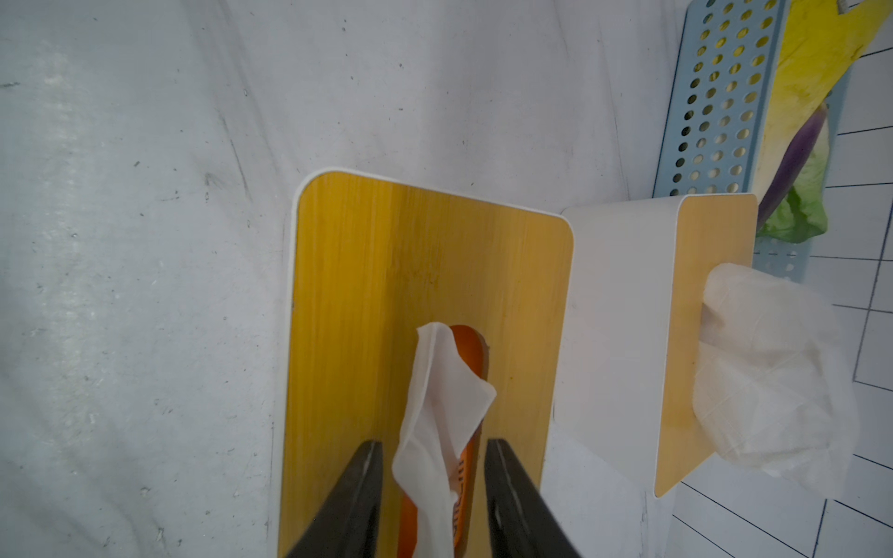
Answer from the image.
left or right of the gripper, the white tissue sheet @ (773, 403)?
From what I can see, right.

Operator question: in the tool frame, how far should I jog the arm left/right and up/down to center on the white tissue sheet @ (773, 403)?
You'd move 21.5cm right and 6.7cm down.

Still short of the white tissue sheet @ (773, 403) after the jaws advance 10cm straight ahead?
No

